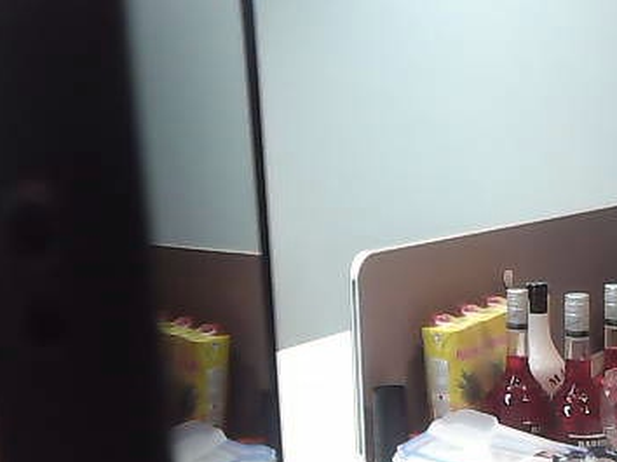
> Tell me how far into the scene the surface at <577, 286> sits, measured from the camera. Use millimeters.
about 1553 millimeters
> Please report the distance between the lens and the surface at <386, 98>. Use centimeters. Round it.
about 283 centimeters
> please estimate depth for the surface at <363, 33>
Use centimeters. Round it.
about 288 centimeters
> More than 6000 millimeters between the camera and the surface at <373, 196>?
no
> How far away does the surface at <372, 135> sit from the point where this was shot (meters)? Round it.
about 2.89 meters
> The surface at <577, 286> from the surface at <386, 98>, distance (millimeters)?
about 1426 millimeters
